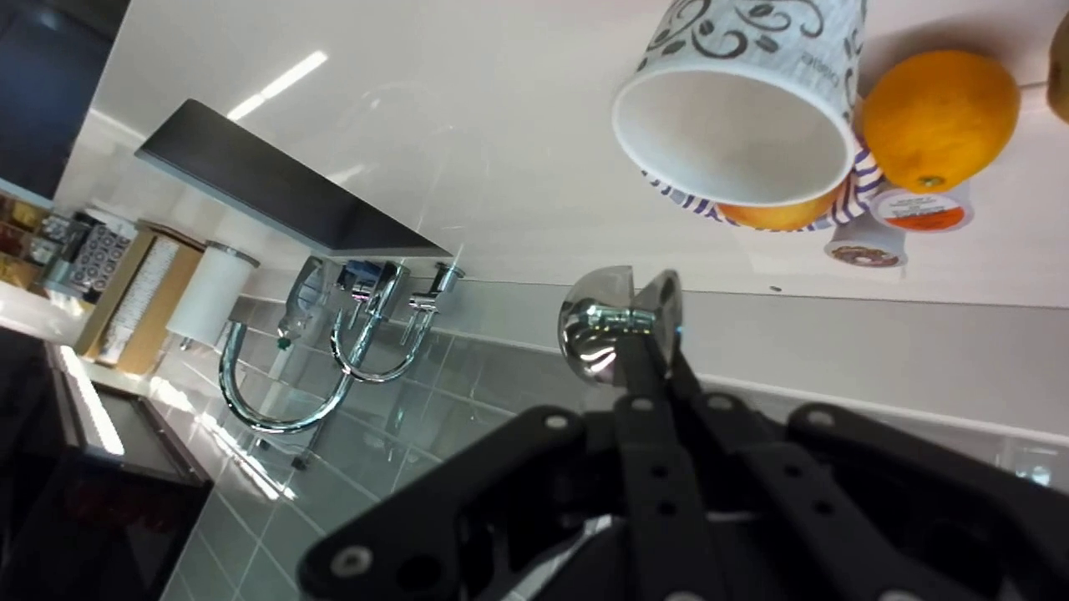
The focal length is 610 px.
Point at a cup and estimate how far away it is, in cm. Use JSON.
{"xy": [737, 101], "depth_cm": 24.8}
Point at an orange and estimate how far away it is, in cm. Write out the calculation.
Position in the image: (944, 101)
Edge pixels: (907, 60), (978, 172)
Size in the image = √((978 − 907)² + (172 − 60)²) = 133 px
Physical size ≈ 6.0 cm
Depth = focal length × physical size / size in the image = 610 × 6.0 / 133 = 27.5 cm
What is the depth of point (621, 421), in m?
0.121
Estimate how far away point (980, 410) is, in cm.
47.3
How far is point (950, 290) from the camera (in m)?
0.499
